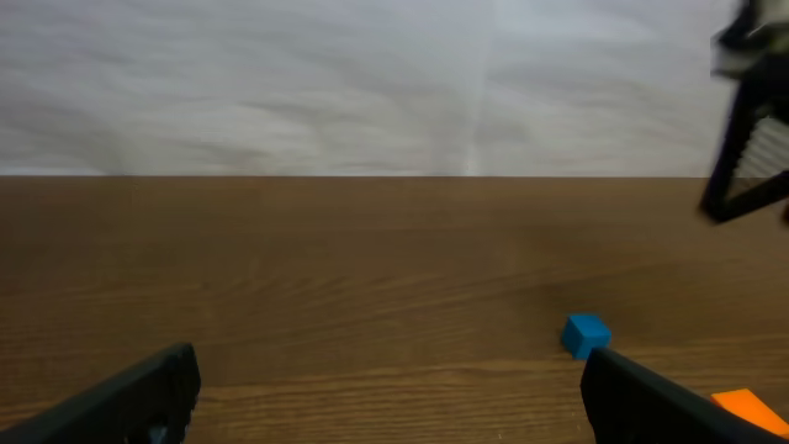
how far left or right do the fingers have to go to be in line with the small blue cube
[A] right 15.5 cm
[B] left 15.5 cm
A
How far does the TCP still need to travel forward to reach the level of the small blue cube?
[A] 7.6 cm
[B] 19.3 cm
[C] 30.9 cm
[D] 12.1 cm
B
